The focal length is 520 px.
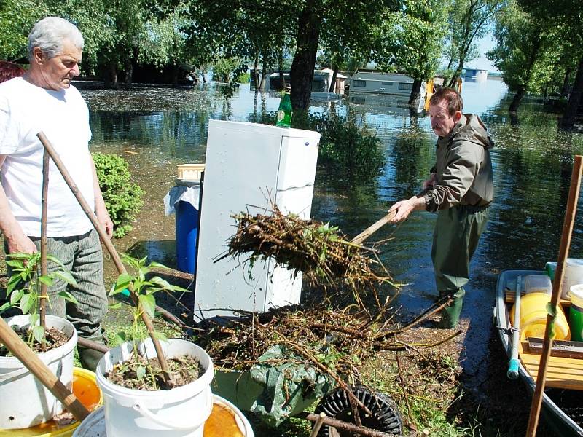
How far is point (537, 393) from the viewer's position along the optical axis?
6.32ft

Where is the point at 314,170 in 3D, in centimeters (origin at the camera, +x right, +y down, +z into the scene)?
(19, -39, 418)

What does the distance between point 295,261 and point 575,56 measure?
2908cm

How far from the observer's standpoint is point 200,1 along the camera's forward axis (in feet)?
38.2

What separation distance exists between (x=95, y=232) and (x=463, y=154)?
9.13 feet

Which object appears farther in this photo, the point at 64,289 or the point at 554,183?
the point at 554,183

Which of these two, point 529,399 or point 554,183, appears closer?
point 529,399

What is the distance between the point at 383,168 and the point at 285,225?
31.5 feet

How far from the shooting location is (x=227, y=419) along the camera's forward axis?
2.20m

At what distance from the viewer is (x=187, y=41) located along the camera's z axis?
477 inches

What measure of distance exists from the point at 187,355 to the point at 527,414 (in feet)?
8.85

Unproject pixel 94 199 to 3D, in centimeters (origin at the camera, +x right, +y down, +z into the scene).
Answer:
(-124, -12, 326)

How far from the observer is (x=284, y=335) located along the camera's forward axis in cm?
297

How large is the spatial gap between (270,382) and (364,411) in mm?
585

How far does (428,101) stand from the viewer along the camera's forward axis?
4.59 meters

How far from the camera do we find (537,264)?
6652 mm

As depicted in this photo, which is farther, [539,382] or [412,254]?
[412,254]

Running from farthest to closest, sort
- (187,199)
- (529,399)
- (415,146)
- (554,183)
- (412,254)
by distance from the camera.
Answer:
(415,146) > (554,183) > (412,254) > (187,199) > (529,399)

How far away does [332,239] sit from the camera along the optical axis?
293 centimetres

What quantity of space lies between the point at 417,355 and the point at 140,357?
6.82 ft

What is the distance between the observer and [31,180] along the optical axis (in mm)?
2824

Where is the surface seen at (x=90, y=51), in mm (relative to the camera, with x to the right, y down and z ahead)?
(-12236, -10156, 31438)

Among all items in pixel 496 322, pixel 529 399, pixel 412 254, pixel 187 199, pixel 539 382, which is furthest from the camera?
pixel 412 254
